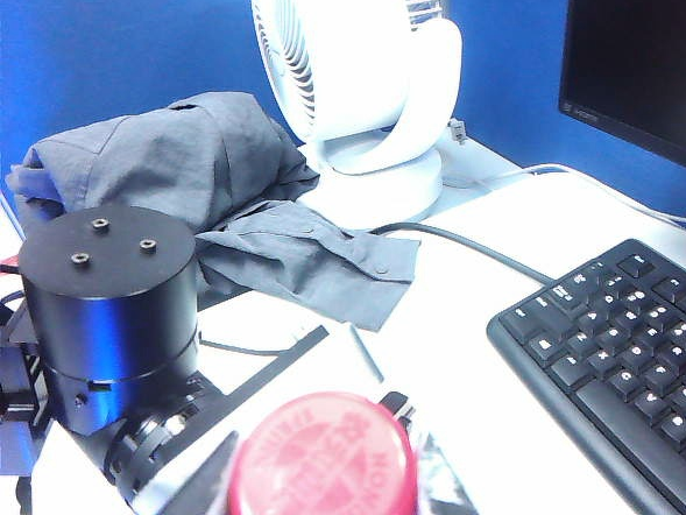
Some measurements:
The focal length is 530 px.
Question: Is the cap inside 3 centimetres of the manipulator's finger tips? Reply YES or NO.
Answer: YES

